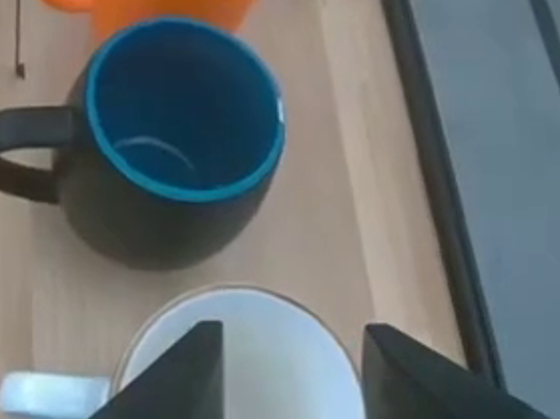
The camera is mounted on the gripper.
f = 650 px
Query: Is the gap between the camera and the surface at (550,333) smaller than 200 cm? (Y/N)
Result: Y
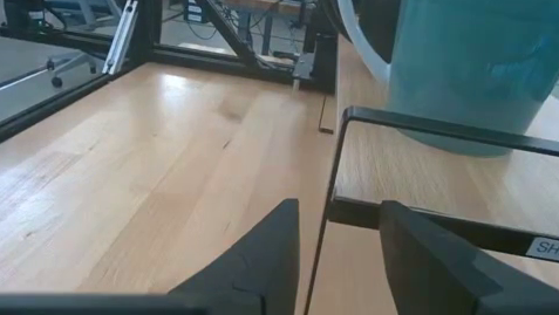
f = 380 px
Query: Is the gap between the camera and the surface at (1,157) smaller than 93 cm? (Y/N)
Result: Y
